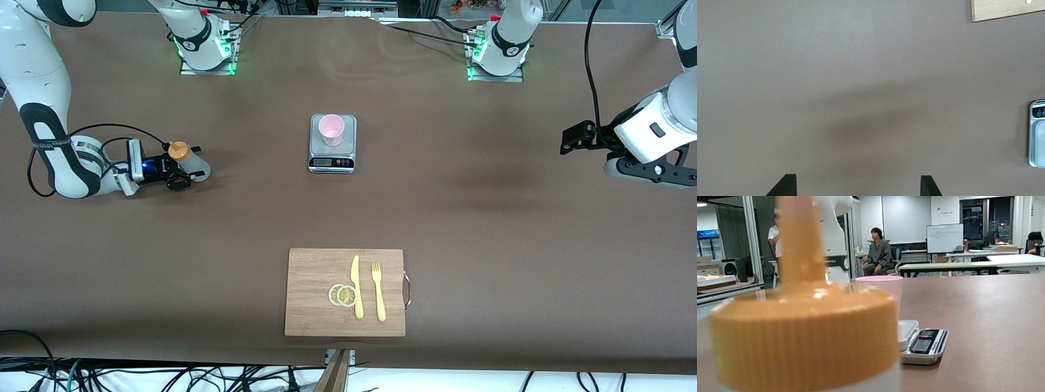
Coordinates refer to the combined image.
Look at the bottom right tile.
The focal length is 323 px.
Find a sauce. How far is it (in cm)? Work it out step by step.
Location: (808, 375)
Endpoints: (712, 341), (897, 333)
Apparent size = √((897 - 712)² + (341 - 333)²) = 185 px
Real size ≈ 5.3 cm
Depth = focal length · real size / apparent size = 323 · 5.3 / 185 = 9.3 cm
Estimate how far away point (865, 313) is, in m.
0.09
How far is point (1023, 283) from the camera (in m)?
1.25
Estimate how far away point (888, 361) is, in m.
0.10
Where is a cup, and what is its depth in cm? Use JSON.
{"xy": [893, 286], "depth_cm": 50.1}
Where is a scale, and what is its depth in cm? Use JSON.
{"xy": [926, 344], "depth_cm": 49.6}
